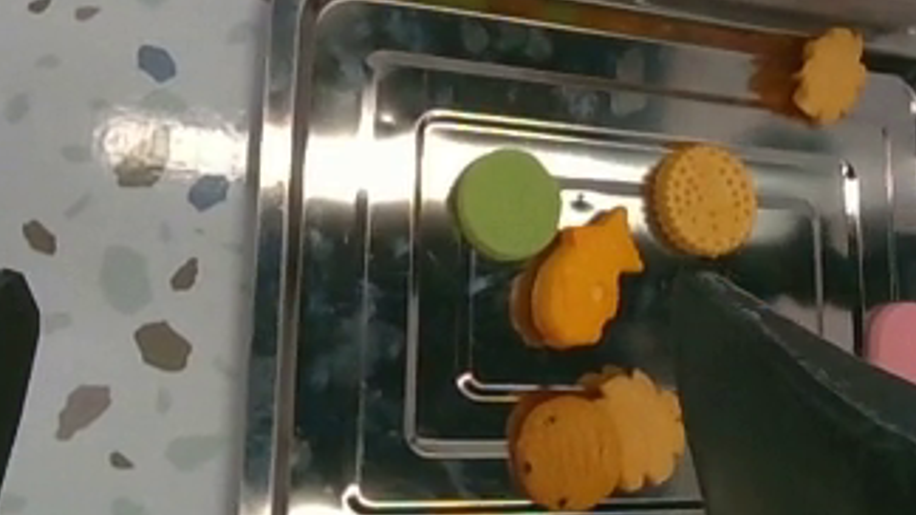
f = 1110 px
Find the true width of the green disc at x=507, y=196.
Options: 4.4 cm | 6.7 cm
4.4 cm
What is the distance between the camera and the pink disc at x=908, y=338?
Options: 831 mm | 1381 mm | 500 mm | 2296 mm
500 mm
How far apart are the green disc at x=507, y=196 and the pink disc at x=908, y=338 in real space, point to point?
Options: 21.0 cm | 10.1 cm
21.0 cm
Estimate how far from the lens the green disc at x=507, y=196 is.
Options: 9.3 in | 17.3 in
17.3 in
